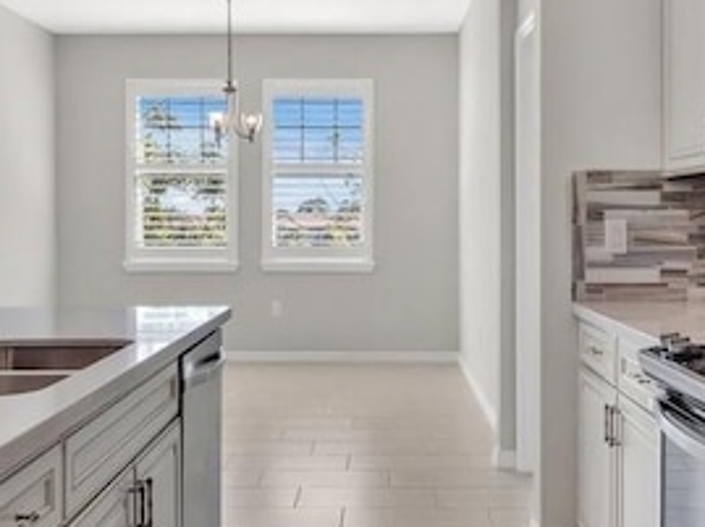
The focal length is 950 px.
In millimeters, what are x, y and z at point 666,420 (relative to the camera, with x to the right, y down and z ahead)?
(713, 356, 2086)

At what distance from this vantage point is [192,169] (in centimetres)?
831

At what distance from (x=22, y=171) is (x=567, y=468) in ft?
18.6

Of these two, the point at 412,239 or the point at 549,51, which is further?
the point at 412,239

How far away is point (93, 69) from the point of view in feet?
27.5

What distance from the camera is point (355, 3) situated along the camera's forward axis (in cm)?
691

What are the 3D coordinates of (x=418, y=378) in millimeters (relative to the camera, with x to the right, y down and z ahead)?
(512, 862, 7168)

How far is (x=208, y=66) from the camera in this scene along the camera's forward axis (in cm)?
823

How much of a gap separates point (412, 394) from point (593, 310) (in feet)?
11.7

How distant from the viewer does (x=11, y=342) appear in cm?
255

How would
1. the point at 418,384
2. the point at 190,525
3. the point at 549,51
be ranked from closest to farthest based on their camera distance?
the point at 190,525, the point at 549,51, the point at 418,384

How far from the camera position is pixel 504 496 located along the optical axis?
411 centimetres

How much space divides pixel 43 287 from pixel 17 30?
2.07 m

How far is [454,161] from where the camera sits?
796 cm

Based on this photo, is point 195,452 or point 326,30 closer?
point 195,452

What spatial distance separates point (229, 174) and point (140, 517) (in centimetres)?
625

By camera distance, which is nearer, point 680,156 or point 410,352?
point 680,156

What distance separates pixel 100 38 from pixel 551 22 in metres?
5.88

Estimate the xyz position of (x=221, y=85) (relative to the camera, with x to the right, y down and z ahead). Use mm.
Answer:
(-1084, -1523, 8213)

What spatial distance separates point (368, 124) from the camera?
804 cm

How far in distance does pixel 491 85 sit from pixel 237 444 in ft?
7.89

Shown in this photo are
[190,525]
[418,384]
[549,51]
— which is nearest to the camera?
[190,525]

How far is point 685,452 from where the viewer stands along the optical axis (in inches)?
78.1
